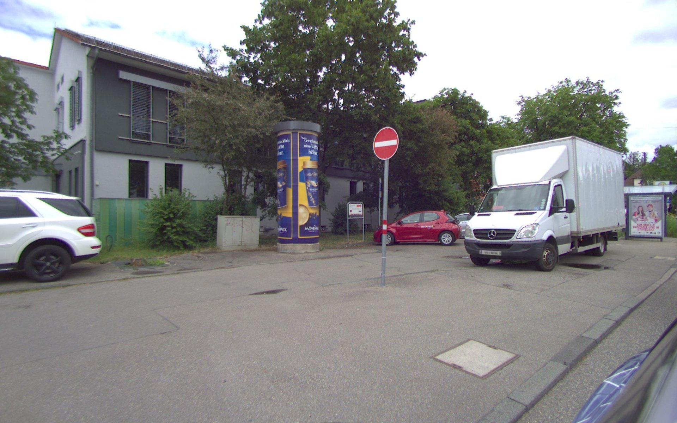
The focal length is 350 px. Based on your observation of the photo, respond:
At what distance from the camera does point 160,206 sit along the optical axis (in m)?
11.7

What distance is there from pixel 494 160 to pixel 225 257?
8.73 meters

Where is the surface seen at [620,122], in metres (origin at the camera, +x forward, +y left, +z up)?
(41.26, -33.71, 9.59)

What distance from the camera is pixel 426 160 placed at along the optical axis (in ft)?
62.1

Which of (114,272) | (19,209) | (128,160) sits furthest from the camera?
(128,160)

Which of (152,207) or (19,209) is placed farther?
(152,207)

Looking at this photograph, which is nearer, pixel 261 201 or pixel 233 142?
pixel 233 142

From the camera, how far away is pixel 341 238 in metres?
17.2

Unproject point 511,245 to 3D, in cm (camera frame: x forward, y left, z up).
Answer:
(849, -430, -88)

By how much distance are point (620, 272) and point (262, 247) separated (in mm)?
10576

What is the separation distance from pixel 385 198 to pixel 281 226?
11.3 meters

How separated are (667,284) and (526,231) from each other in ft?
8.73

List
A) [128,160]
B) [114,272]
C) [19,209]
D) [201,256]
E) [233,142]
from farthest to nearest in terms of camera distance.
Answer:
[128,160] → [233,142] → [201,256] → [114,272] → [19,209]

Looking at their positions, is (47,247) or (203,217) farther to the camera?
(203,217)

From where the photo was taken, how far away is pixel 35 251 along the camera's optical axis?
6898mm

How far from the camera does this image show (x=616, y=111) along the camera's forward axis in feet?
138

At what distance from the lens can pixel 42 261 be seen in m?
6.99

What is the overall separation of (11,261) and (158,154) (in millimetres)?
9870

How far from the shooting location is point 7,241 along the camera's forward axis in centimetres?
666

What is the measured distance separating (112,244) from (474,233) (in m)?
10.7

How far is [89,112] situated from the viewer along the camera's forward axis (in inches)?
554

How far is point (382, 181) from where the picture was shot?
20.2m

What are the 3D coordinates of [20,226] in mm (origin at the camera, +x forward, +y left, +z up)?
(6771, 6069, -358)
